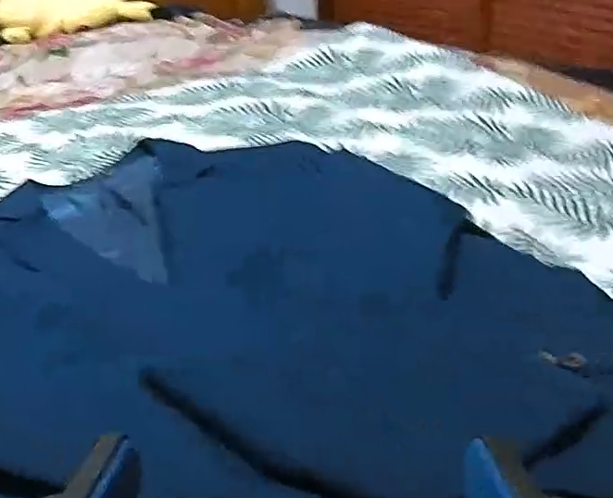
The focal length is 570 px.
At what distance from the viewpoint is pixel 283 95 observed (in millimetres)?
825

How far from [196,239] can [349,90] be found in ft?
1.622

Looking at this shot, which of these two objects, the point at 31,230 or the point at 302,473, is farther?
the point at 31,230

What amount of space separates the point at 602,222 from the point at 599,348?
219 mm

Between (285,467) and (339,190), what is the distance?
0.297 m

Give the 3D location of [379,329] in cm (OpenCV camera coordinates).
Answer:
(3.9, 4.4, 30.7)

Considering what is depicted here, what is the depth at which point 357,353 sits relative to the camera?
0.291m

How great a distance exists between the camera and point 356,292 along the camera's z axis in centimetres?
34.5

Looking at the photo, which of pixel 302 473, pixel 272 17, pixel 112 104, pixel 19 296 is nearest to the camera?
pixel 302 473

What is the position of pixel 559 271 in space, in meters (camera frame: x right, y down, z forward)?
(0.171, 0.013, 0.361)

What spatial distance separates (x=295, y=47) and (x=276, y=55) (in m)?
0.043

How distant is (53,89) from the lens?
3.634 ft

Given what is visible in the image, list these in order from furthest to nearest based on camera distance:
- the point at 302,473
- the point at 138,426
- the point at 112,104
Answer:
1. the point at 112,104
2. the point at 138,426
3. the point at 302,473

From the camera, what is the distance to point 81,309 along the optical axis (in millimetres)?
336

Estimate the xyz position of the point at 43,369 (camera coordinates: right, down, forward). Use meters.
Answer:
(-0.142, 0.063, 0.281)

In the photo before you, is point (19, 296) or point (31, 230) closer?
point (19, 296)

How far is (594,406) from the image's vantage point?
0.224 meters

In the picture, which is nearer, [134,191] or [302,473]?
[302,473]

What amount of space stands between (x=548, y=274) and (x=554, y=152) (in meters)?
0.296

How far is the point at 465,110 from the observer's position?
28.31 inches

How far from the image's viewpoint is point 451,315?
313 mm

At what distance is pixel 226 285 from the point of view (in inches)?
14.15

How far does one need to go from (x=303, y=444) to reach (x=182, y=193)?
0.309m
